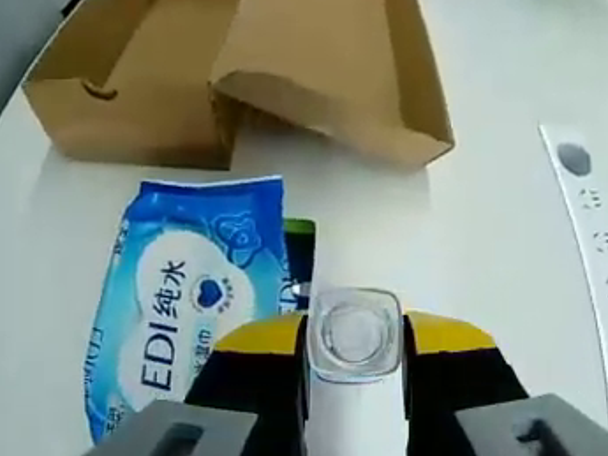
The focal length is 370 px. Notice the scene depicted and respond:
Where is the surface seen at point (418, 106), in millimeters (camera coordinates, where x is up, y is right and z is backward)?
(93, 88, -266)

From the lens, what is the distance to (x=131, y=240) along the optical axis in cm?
21.2

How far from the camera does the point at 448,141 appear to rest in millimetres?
227

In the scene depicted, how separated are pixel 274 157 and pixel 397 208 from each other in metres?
0.10

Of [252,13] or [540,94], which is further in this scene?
[540,94]

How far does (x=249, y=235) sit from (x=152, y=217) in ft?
0.21

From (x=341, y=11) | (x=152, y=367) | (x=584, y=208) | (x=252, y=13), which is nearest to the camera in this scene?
(x=152, y=367)

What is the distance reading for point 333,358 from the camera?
10.4cm

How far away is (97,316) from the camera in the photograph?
190mm

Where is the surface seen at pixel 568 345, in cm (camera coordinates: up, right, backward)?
(-9.5, 17.9, -20.5)

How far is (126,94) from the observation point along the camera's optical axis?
0.20 m

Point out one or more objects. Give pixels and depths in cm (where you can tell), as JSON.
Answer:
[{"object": "clear bottle", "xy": [355, 416]}, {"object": "shoe box", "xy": [143, 64], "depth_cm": 32.1}, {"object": "table", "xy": [564, 321], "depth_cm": 21.3}, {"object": "soft pack", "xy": [182, 300], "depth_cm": 19.5}]

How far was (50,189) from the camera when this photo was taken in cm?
26.4

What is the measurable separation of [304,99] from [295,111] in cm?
1.3

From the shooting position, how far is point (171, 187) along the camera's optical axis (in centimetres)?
22.1

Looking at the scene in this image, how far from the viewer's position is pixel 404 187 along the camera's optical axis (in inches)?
10.40

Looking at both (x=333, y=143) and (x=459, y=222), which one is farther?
(x=333, y=143)

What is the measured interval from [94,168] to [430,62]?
0.955ft
